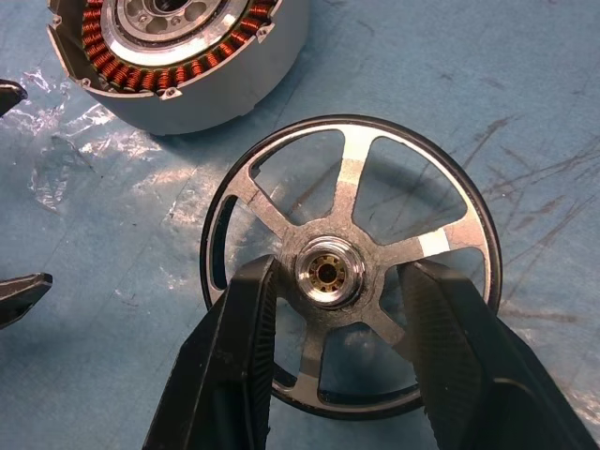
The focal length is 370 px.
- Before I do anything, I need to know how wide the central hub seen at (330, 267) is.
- Just about 1.7cm.
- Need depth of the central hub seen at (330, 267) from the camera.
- Around 9.5cm.
